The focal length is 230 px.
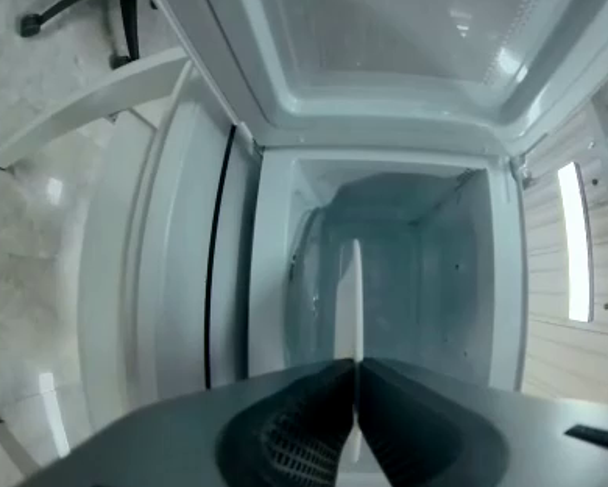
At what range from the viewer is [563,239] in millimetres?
1054

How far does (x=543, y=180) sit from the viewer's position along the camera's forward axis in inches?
49.53

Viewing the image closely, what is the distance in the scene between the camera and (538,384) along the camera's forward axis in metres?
1.107

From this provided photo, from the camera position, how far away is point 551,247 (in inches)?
46.63

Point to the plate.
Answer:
[348, 303]

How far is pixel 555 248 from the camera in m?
1.130
